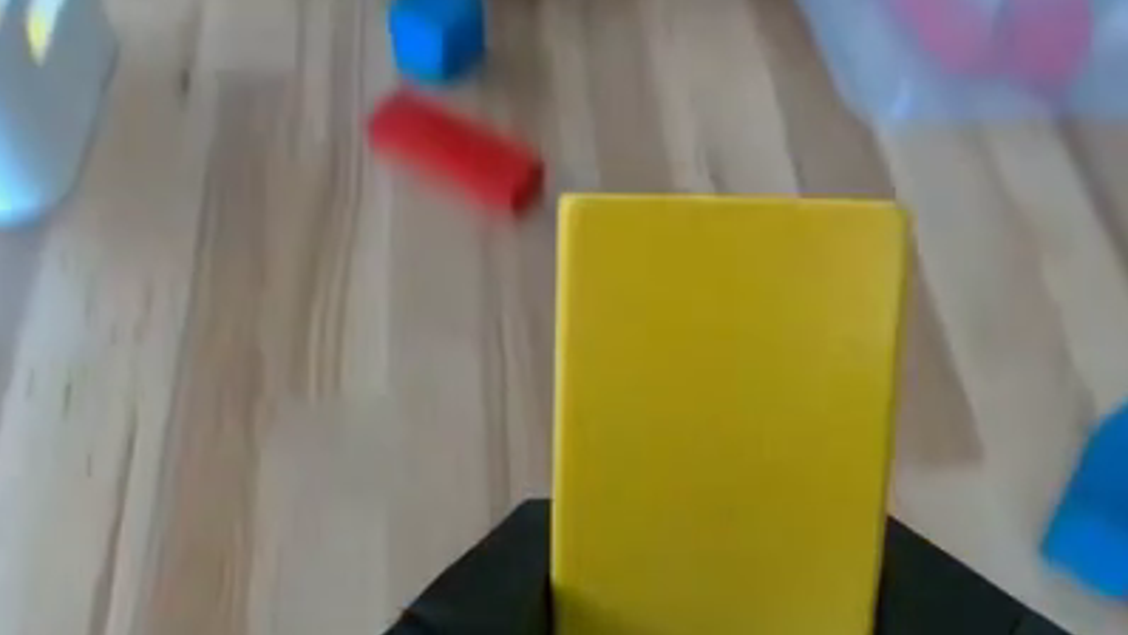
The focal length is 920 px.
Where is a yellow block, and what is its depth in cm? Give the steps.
Location: (726, 508)
Endpoints: (551, 515), (885, 523)
Apparent size = √((885 − 551)² + (523 − 515)²) = 334 px
Actual size ≈ 3.0 cm
Distance from the camera = focal length × actual size / apparent size = 920 × 3.0 / 334 = 8.3 cm
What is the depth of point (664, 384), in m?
0.081
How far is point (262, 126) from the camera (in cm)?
39.5
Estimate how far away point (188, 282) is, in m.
0.352
